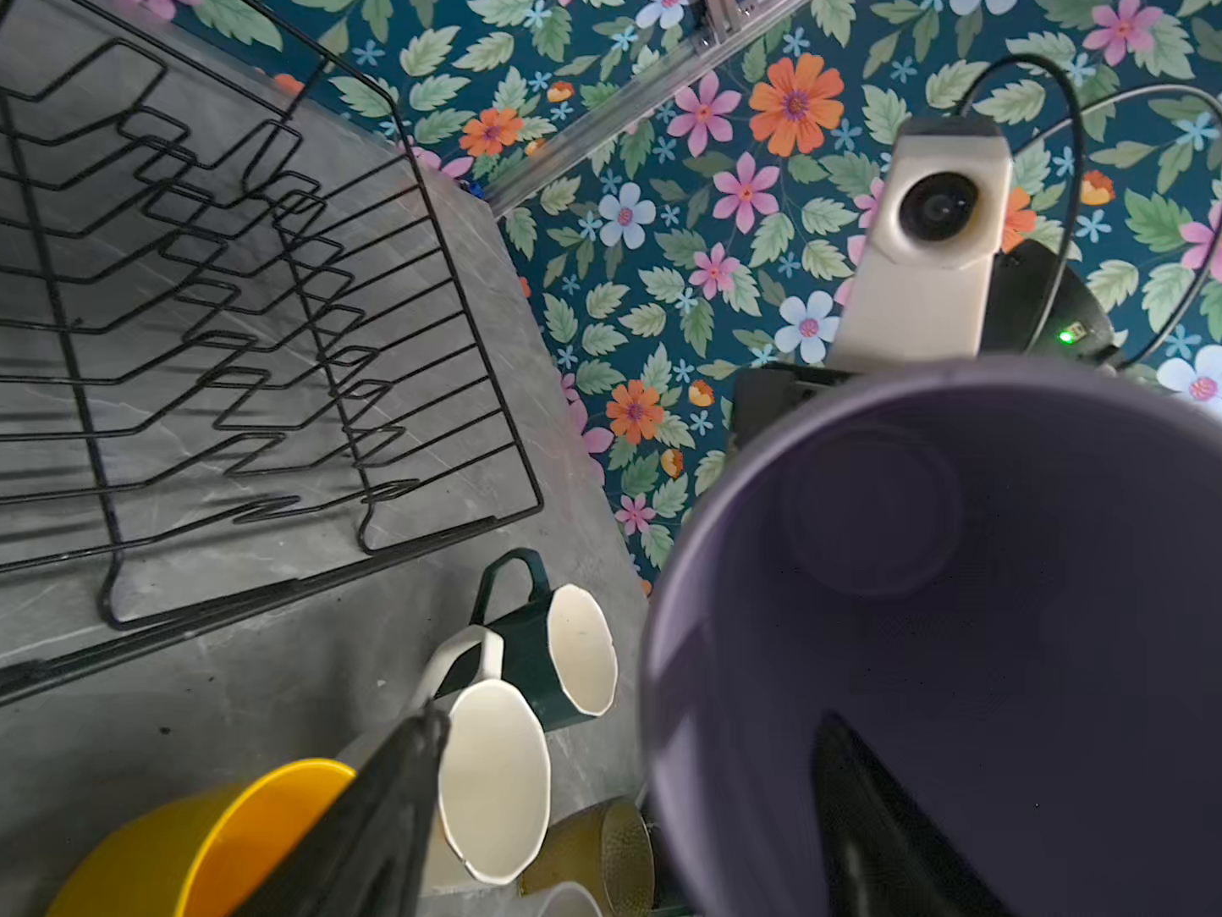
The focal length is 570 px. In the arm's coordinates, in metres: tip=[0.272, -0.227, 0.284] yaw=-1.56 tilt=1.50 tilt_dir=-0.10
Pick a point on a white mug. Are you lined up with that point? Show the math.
White mug: pixel (488, 828)
Where the gripper would land if lowered straight down: (623, 752)
Gap right in the picture: about 0.161 m (as if seen from straight overhead; perspective puts the point's pixel left of the landing spot)
Gap up in the picture: about 0.085 m (as if seen from straight overhead; perspective puts the point's pixel below the landing spot)
Picture right, in the arm's axes = (cos(yaw), sin(yaw)) = (cos(-1.56), sin(-1.56)) = (0.011, -1.000)
Picture up, in the arm's axes = (-sin(yaw), cos(yaw)) = (1.000, 0.011)
Move = gap right * picture right + gap up * picture up = 0.161 * (0.011, -1.000) + 0.085 * (1.000, 0.011) = (0.087, -0.160) m
Goal = tip + move = (0.272, -0.227) + (0.087, -0.160) = (0.359, -0.387) m
Distance to move = sqrt(0.087^2 + (-0.160)^2) = 0.182 m
Lined up (within 0.02 m)? 0.182 >= 0.02, so no
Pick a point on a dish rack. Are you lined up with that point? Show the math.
Dish rack: pixel (178, 408)
Where the gripper would land if lowered straight down: (623, 752)
Gap right in the picture: about -0.068 m
Gap up in the picture: about 0.228 m
Picture right, in the arm's axes = (cos(yaw), sin(yaw)) = (cos(-1.56), sin(-1.56)) = (0.011, -1.000)
Picture up, in the arm's axes = (-sin(yaw), cos(yaw)) = (1.000, 0.011)
Move = gap right * picture right + gap up * picture up = -0.068 * (0.011, -1.000) + 0.228 * (1.000, 0.011) = (0.227, 0.071) m
Goal = tip + move = (0.272, -0.227) + (0.227, 0.071) = (0.499, -0.156) m
Distance to move = sqrt(0.227^2 + 0.071^2) = 0.238 m
Lined up (within 0.02 m)? 0.238 >= 0.02, so no
